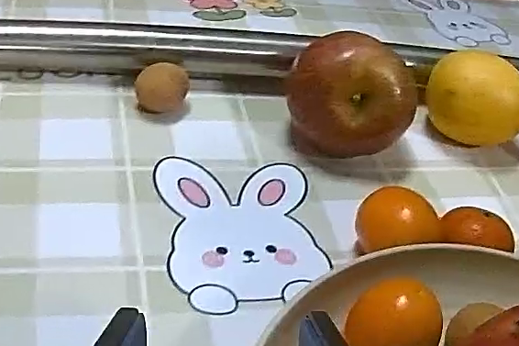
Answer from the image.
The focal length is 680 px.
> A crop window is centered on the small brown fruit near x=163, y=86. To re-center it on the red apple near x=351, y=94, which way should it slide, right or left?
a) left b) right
b)
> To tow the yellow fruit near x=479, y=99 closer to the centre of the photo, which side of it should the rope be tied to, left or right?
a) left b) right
a)
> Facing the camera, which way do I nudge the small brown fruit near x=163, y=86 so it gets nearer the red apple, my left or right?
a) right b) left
b)
